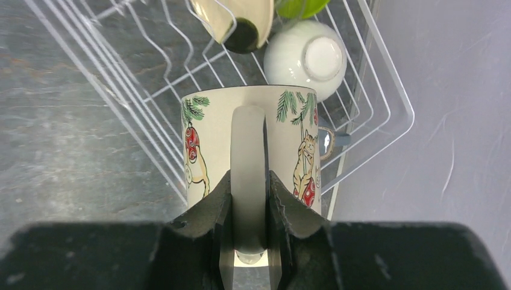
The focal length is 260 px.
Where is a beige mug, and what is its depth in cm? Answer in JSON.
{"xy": [250, 124], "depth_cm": 11.9}
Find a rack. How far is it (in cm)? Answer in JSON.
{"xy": [141, 48], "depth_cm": 35.2}
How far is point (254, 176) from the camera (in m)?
0.110
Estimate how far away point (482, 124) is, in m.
0.285
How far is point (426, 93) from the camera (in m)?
0.354
